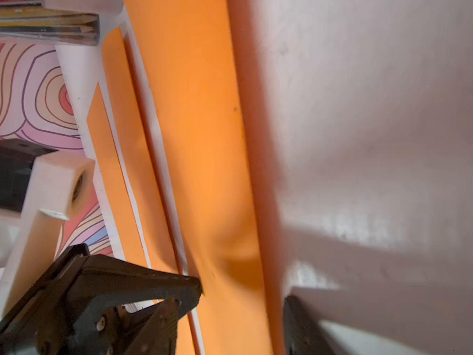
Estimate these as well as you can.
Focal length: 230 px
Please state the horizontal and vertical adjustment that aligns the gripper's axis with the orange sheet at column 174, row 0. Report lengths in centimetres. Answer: 2.4 left, then 10.5 up
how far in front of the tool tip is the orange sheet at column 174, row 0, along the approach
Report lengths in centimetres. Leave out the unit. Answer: 4.6
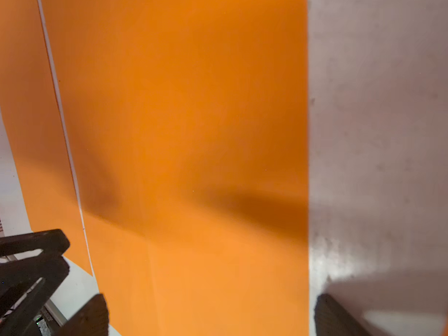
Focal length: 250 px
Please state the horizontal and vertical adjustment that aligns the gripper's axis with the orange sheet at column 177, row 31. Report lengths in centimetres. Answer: 1.9 left, then 9.0 up
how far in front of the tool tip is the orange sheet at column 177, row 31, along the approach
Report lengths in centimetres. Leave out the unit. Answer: 6.6
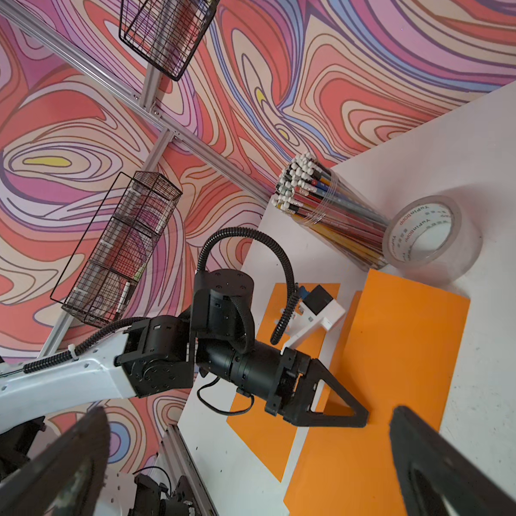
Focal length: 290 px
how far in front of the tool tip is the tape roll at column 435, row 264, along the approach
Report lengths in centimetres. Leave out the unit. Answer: 23.3
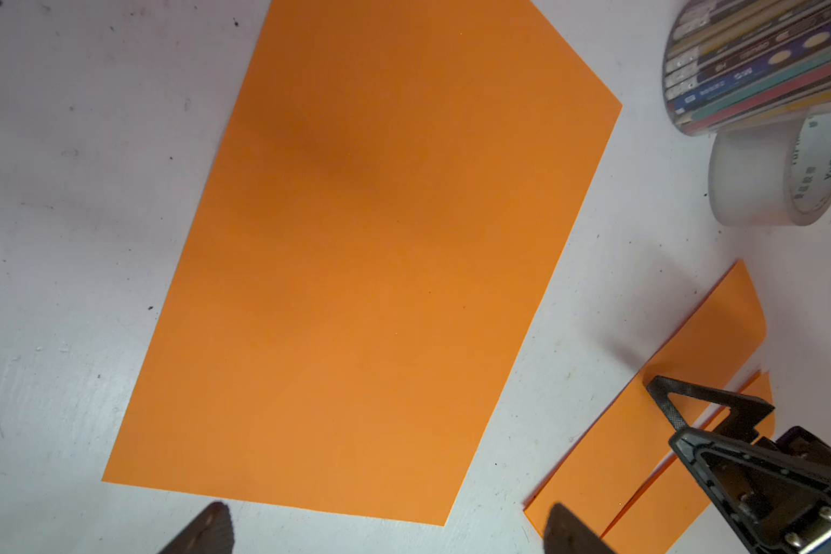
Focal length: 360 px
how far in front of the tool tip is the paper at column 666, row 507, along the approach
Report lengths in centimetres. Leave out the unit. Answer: 19.3
